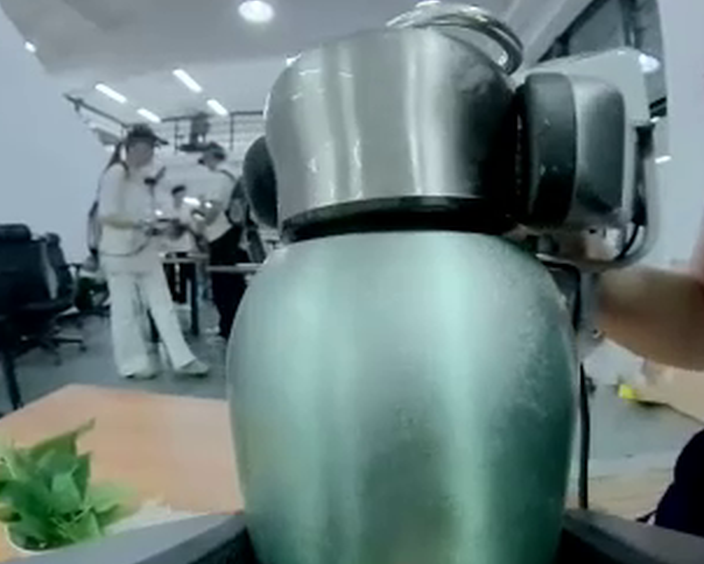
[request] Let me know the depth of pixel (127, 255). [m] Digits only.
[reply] 1.94
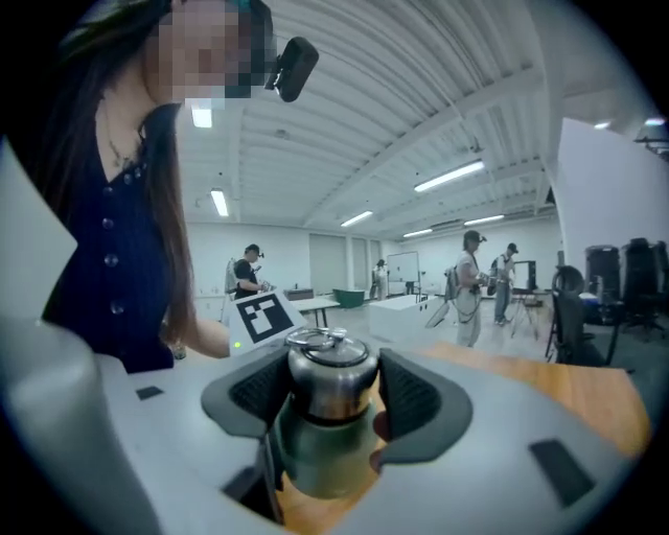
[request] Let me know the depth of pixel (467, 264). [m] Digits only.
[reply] 1.28
